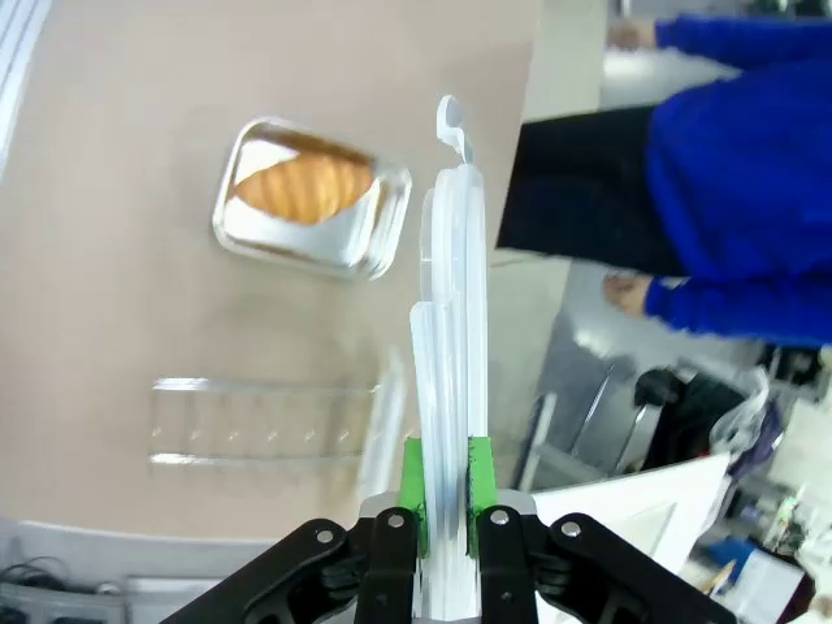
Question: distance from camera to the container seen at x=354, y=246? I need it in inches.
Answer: Roughly 19.7 in

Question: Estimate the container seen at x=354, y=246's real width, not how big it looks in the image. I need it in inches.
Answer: Roughly 5.4 in

